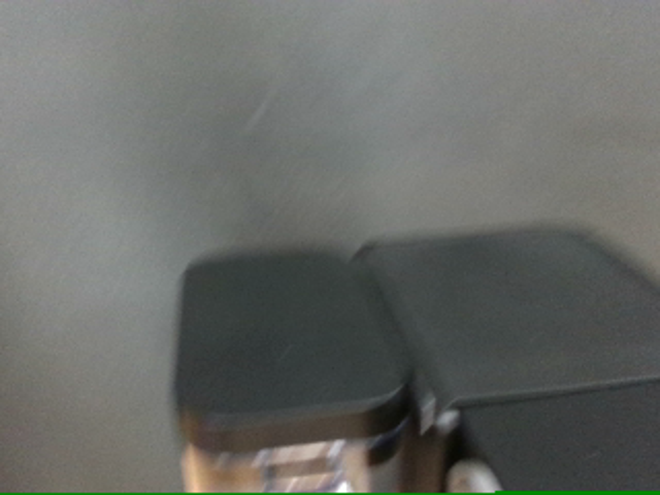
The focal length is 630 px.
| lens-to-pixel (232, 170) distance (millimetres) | 388 |
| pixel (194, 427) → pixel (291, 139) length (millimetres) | 222 |
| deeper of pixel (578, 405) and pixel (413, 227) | pixel (413, 227) |
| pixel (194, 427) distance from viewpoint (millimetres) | 195 |
